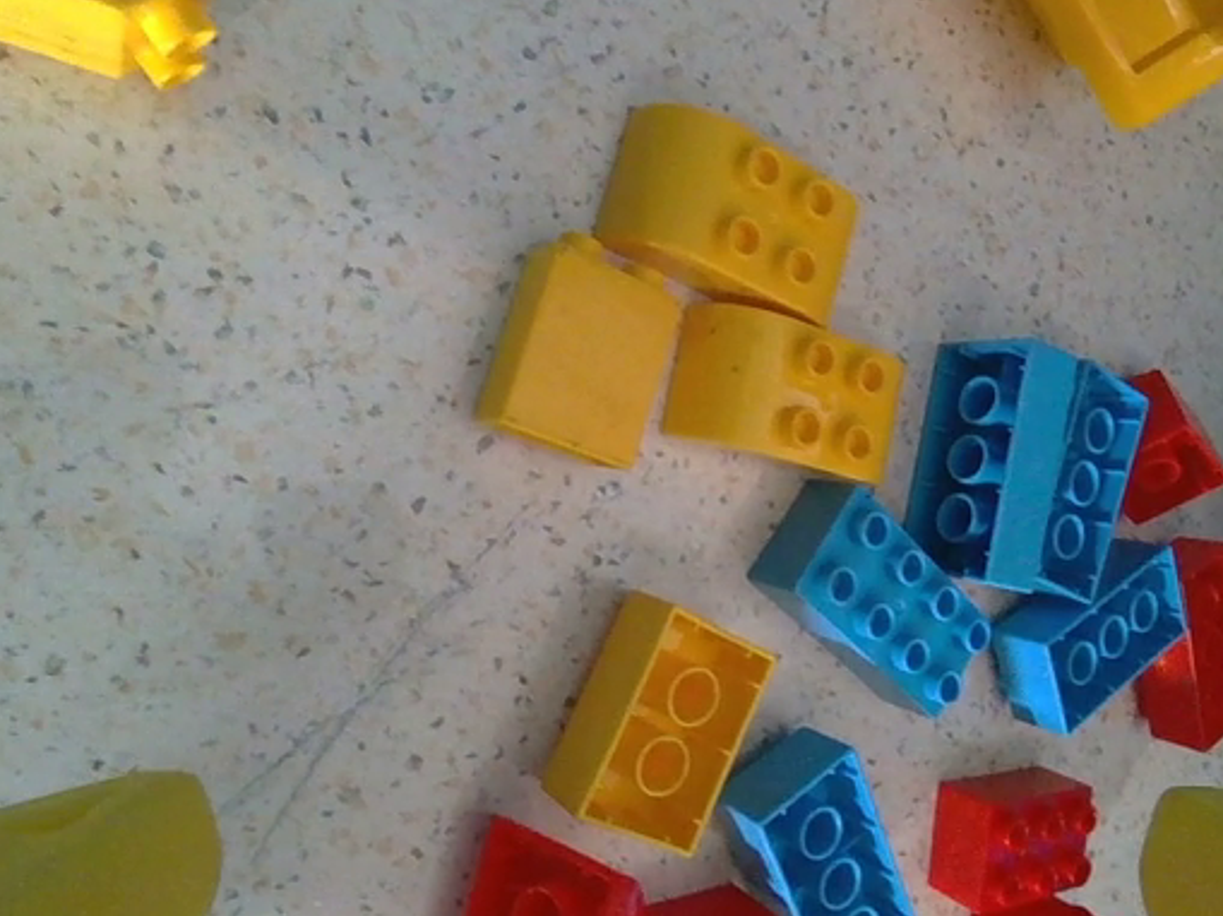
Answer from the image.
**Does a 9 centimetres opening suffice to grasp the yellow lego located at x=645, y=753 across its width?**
yes

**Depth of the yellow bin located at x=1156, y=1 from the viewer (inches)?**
9.2 inches

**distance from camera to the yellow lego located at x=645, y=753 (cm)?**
19.8 centimetres

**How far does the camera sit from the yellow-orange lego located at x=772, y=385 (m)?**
0.210 metres

